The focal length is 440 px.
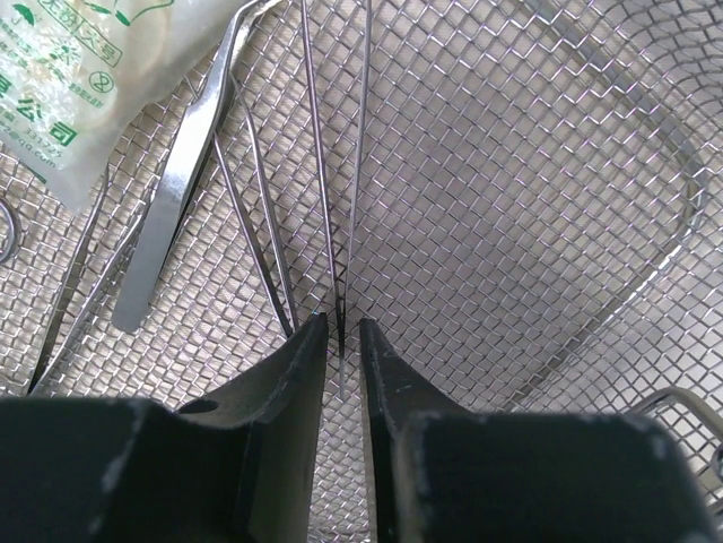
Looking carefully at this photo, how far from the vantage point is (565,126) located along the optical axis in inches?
5.15

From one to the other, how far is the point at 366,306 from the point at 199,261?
58mm

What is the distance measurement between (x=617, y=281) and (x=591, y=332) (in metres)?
0.020

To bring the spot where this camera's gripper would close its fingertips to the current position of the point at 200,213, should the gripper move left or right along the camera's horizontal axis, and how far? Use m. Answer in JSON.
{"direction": "left", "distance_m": 0.045}

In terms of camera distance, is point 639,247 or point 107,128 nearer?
point 107,128

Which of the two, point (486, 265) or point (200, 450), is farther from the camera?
point (486, 265)

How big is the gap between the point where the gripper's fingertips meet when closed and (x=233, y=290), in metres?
0.039

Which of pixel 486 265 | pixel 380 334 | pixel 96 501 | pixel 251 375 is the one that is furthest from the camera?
pixel 486 265

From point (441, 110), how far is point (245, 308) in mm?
90

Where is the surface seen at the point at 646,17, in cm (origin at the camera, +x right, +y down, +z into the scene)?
(7.8, -7.0, 11.9)

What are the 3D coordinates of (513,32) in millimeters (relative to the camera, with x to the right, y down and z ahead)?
(43, -67, 122)

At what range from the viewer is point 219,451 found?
0.152ft

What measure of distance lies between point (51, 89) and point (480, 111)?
0.111 m

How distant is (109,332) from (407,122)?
12.6cm

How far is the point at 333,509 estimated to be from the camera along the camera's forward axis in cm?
19.0

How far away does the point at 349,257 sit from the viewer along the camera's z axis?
0.481 feet

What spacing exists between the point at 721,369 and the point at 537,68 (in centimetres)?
13.2

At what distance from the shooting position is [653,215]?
0.141 meters

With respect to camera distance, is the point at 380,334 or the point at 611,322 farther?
the point at 611,322

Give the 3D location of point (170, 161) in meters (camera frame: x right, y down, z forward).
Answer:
(-0.058, -0.034, 0.134)

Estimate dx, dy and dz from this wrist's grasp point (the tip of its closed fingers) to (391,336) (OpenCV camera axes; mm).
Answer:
(17, 4, 9)

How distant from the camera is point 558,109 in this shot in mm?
129

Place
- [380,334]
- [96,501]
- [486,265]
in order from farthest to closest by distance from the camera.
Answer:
[486,265]
[380,334]
[96,501]

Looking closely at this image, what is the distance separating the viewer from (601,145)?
133mm

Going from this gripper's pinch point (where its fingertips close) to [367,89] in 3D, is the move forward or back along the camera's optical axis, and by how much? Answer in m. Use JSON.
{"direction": "back", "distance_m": 0.022}

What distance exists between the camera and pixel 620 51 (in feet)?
0.403

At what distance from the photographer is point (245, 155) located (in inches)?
5.29
